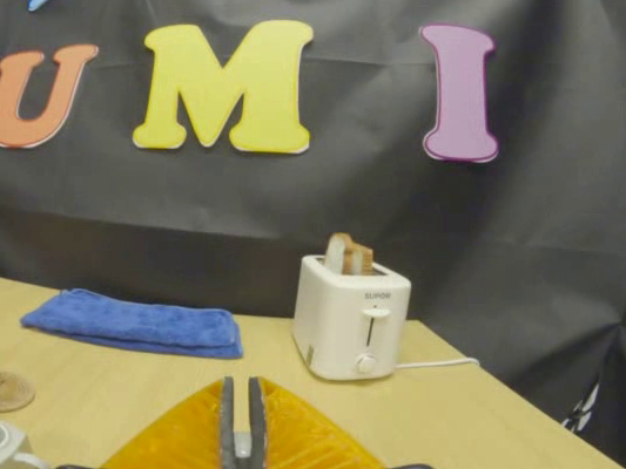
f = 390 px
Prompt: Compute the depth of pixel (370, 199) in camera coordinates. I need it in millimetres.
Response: about 647 millimetres

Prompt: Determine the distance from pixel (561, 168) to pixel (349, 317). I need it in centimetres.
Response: about 48.4 centimetres

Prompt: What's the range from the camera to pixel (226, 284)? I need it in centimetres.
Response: about 67.6 centimetres

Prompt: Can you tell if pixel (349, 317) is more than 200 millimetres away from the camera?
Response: yes

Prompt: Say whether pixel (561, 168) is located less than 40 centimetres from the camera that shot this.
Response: no

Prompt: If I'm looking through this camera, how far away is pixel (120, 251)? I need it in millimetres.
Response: about 666 millimetres

